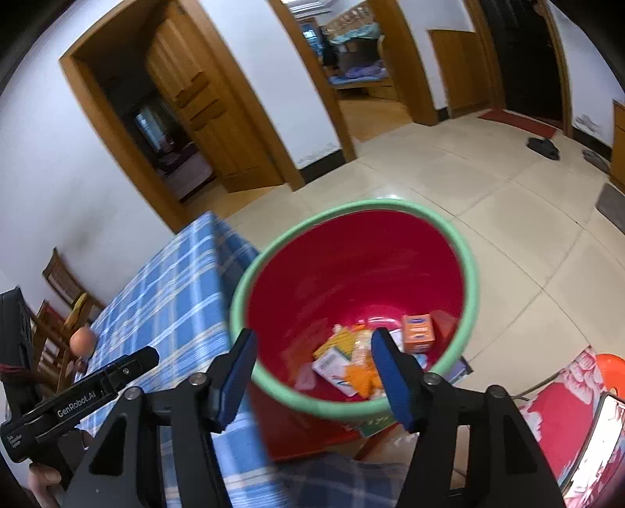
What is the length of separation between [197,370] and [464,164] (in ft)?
5.098

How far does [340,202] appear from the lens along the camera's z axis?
52.30 inches

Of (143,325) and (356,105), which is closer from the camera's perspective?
(143,325)

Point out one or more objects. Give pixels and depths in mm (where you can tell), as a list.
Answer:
- yellow wrapper (336, 344): 373 mm
- red stool (562, 406)
- white packet (330, 363): 364 mm
- orange box (418, 332): 333 mm

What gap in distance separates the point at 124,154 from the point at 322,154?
4.498 ft

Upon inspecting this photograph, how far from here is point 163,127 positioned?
11.021 ft

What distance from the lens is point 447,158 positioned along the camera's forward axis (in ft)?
4.009

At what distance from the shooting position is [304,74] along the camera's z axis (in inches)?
44.90

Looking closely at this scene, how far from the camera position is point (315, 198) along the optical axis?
1.468m

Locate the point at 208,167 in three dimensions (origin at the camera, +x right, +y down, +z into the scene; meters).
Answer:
(-1.472, -1.460, 2.902)

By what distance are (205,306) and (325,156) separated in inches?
61.52

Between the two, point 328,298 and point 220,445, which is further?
point 328,298

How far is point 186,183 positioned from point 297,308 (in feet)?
11.071

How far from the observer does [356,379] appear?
349mm

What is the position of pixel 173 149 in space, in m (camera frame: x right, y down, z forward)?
(-2.541, -2.220, 3.415)

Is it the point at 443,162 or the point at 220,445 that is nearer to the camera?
the point at 220,445

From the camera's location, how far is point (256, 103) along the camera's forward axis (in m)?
1.175

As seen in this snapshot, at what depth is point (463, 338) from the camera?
0.501 feet
